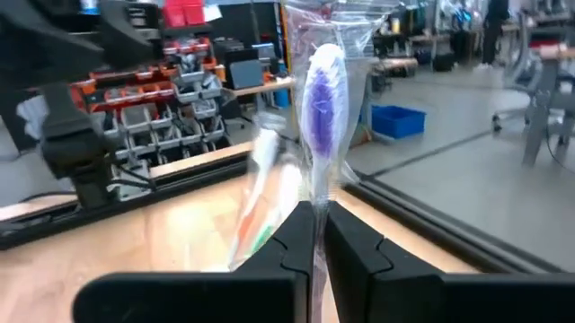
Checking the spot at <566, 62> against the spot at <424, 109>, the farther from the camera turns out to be the spot at <424, 109>.
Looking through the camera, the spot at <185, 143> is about 2.1 m away.
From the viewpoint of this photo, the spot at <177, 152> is 2.1 m away.
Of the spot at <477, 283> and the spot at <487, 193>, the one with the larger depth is the spot at <487, 193>.
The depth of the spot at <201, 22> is 1.9 m.
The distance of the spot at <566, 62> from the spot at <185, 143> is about 2.8 m.
